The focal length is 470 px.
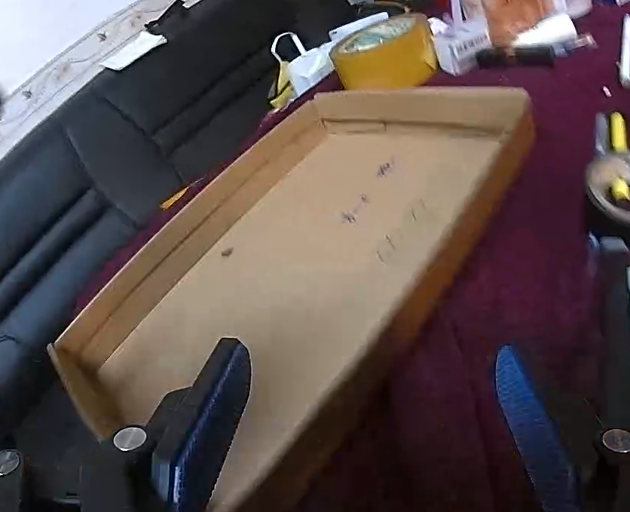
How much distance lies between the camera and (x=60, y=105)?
1.144 metres

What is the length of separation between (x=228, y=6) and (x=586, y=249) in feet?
4.526

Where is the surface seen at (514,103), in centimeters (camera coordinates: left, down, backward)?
(-12.9, -9.9, -26.9)

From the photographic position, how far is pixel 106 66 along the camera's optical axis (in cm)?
119.9

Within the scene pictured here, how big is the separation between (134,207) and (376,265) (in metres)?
1.018

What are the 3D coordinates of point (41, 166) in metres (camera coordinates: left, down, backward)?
(0.721, -0.216, -1.039)

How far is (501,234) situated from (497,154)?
45mm

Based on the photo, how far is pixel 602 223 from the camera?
0.621 ft

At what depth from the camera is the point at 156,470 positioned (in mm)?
73

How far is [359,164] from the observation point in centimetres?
35.1

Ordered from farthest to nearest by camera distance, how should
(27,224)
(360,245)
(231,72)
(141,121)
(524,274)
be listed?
(231,72) > (141,121) > (27,224) > (360,245) > (524,274)

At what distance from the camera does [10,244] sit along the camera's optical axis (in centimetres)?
99.5

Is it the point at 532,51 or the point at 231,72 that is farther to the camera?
the point at 231,72

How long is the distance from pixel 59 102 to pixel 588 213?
143.2 centimetres

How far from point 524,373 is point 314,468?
11.9 centimetres

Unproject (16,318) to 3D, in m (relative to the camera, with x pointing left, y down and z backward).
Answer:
(0.760, 0.169, -0.992)

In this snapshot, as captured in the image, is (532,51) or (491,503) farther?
(532,51)

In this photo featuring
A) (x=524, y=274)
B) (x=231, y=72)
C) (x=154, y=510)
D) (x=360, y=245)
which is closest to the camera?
(x=154, y=510)

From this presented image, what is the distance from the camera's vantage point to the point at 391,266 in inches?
10.06

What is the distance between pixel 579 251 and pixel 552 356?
0.063 metres

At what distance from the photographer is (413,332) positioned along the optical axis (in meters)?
0.211

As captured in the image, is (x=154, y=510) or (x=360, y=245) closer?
(x=154, y=510)

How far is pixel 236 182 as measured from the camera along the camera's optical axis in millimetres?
368
